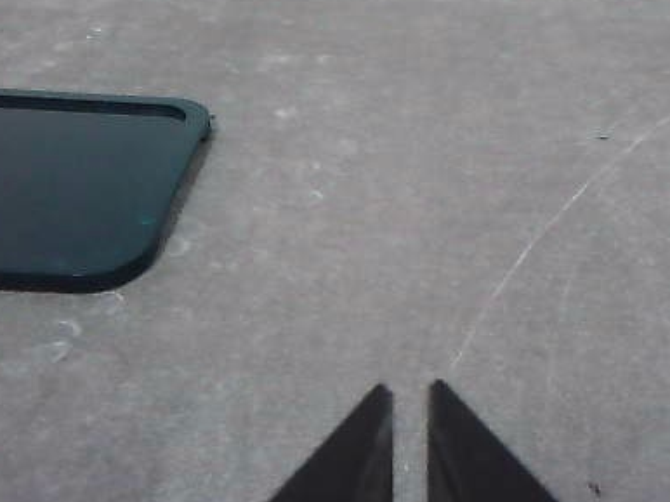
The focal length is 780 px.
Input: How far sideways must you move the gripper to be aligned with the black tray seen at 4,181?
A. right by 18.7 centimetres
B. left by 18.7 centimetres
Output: B
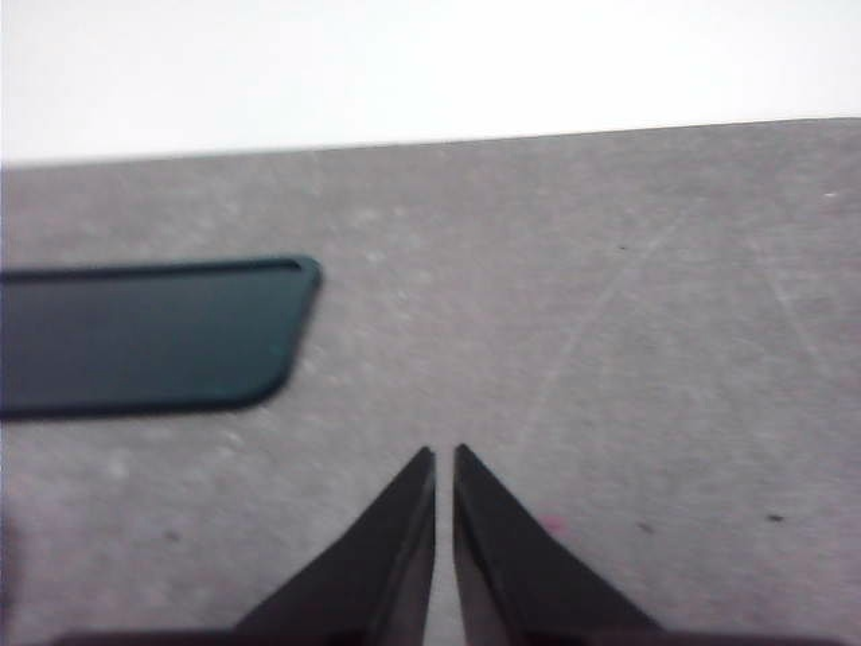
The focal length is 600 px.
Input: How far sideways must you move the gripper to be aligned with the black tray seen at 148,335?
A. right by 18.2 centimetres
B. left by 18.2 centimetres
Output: B
